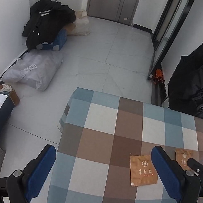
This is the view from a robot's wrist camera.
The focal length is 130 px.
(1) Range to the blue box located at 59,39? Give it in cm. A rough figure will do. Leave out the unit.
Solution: 103
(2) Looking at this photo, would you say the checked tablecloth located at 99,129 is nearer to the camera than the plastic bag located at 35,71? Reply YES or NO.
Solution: YES
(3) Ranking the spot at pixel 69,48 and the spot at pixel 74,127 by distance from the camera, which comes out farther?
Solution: spot at pixel 69,48
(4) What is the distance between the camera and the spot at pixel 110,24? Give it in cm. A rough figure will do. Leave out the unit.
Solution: 182
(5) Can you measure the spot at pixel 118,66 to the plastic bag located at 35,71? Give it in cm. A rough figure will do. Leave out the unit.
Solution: 70
